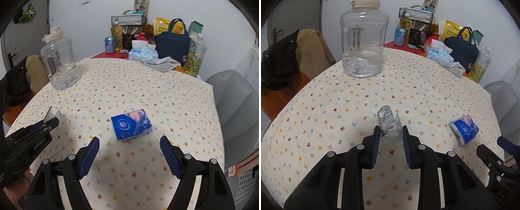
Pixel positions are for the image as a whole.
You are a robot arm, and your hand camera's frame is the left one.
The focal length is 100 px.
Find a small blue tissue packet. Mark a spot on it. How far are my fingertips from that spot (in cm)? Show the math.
Where the fingertips would meet: pixel (130, 138), depth ≈ 12.9 cm
Small blue tissue packet: pixel (131, 124), depth ≈ 18.9 cm
Ahead = object depth − fingertip depth = 18.9 − 12.9 = 6.0 cm
Right of the fingertips ≈ 0.3 cm
Down from the fingertips ≈ -1.1 cm
Total distance = √(ahead² + right² + down²) = √(6.0² + 0.3² + (-1.1)²) = 6.1 cm
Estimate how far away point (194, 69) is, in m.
0.384
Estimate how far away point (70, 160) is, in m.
0.065
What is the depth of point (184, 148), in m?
0.173
